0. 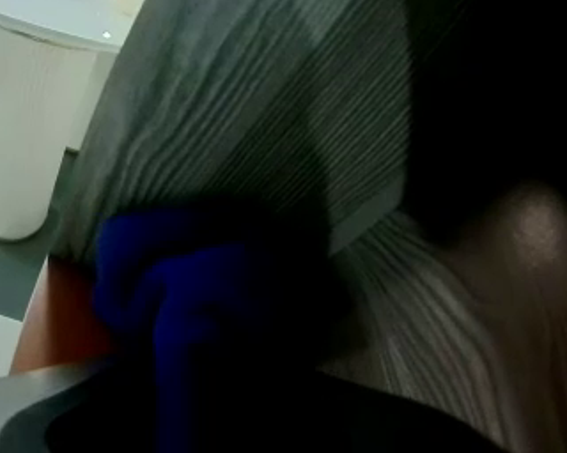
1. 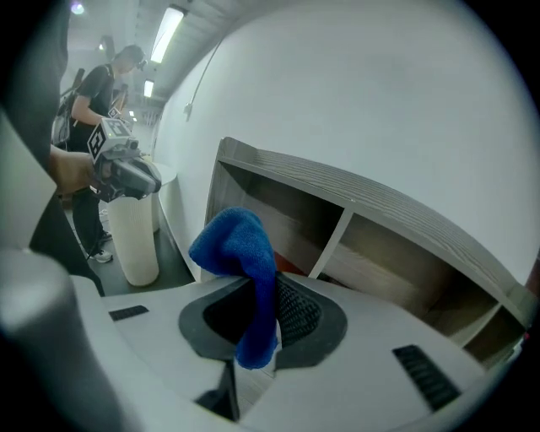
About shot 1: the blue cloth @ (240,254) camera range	9.8 centimetres
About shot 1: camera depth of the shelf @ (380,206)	19.5 centimetres
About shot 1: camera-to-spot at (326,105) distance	25.0 centimetres
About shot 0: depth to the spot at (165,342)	8.5 centimetres
